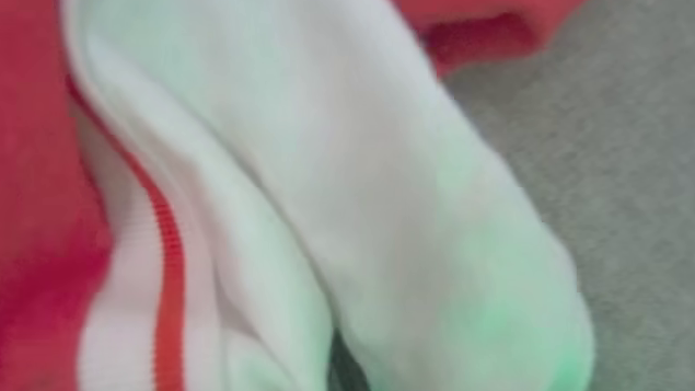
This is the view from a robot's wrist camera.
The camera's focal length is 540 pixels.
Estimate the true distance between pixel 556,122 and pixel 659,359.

About 53 mm

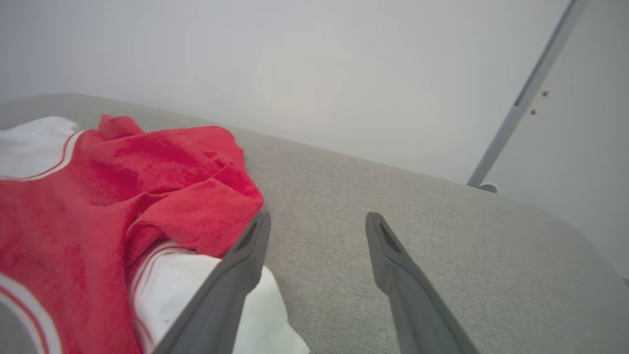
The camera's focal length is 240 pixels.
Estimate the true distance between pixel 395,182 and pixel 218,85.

About 477 mm

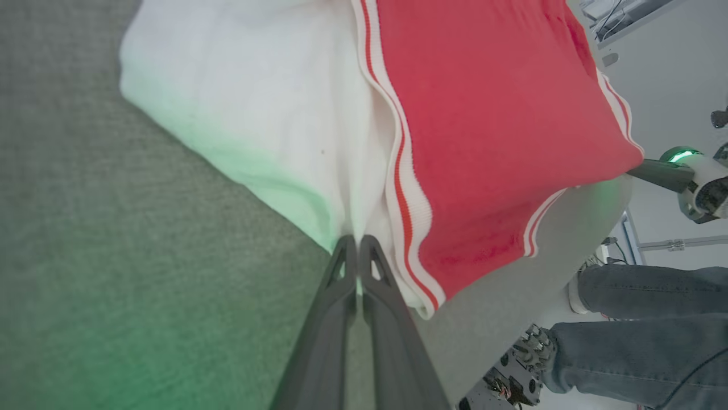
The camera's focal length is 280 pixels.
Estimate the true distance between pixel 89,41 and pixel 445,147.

About 145 mm

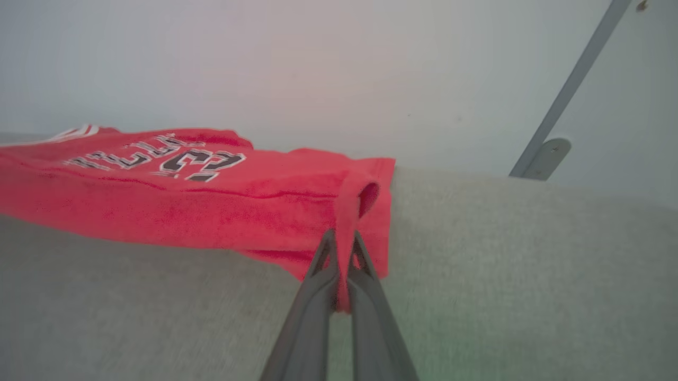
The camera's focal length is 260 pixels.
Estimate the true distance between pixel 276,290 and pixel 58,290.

About 156 mm

